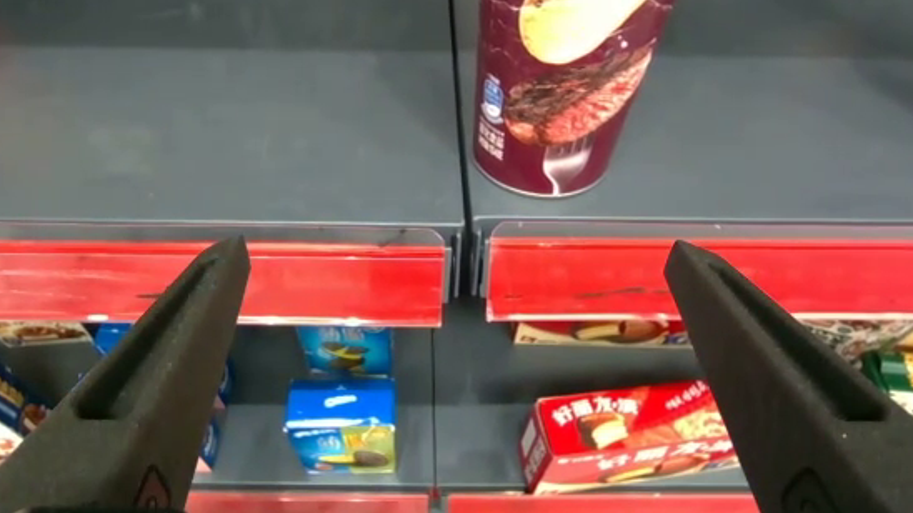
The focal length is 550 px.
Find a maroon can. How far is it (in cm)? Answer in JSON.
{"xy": [570, 24], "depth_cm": 18.1}
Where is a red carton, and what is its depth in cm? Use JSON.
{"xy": [645, 432], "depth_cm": 48.0}
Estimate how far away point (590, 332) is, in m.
0.620
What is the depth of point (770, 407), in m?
0.088
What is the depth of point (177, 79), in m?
0.301
